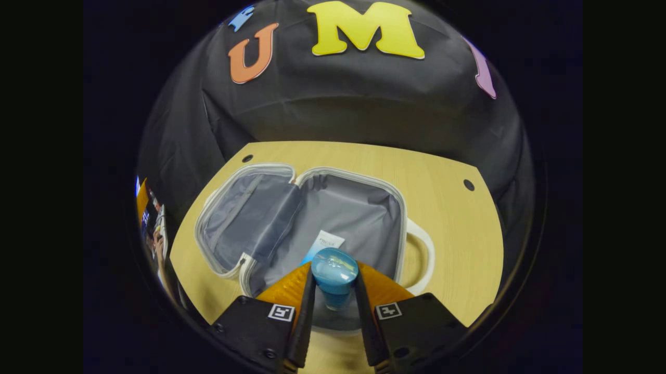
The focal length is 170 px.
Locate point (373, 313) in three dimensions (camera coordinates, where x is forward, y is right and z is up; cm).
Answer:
(7.0, 2.3, -6.6)

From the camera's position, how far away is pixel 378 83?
0.403 metres

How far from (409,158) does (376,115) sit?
0.685ft

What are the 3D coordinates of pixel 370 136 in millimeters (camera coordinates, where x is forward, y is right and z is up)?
(589, 154, 282)

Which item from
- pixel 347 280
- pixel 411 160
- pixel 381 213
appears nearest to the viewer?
pixel 347 280

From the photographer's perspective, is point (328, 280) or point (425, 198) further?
point (425, 198)

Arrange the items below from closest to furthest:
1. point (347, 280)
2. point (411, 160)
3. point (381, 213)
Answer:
point (347, 280) < point (381, 213) < point (411, 160)

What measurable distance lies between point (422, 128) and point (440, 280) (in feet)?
1.765

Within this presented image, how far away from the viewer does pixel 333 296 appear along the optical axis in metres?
0.128

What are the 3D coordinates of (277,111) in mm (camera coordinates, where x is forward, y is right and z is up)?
(518, -190, 373)

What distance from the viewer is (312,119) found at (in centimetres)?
56.0

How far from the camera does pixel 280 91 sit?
0.452 m

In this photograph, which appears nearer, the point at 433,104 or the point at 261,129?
the point at 433,104

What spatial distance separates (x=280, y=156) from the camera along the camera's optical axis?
1.811 ft

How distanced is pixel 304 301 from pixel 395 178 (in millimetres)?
407

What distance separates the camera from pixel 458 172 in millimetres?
416

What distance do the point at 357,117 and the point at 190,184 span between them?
31.39 inches

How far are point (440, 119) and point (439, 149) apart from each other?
139 millimetres

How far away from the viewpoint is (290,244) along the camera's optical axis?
32.0 cm

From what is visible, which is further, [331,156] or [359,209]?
[331,156]

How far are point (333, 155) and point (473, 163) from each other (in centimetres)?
58.0

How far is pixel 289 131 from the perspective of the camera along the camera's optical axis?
592 millimetres

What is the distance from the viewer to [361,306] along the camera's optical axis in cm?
7.9
